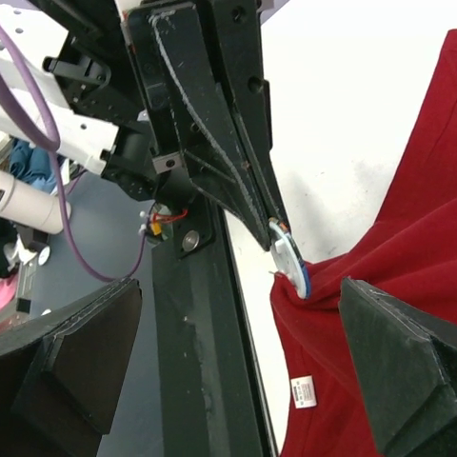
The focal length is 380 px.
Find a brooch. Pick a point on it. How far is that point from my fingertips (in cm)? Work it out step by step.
Where the fingertips would meet: pixel (233, 274), depth ≈ 14.9 cm
Brooch: pixel (288, 263), depth ≈ 17.5 cm
Ahead = object depth - fingertip depth = 17.5 - 14.9 = 2.6 cm
Right of the fingertips ≈ 2.5 cm
Down from the fingertips ≈ -0.2 cm
Total distance = √(ahead² + right² + down²) = √(2.6² + 2.5² + (-0.2)²) = 3.6 cm
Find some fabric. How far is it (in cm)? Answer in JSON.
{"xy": [433, 239], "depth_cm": 31.4}
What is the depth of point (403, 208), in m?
0.352
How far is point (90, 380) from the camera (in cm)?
10.2
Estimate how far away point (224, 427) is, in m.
0.384
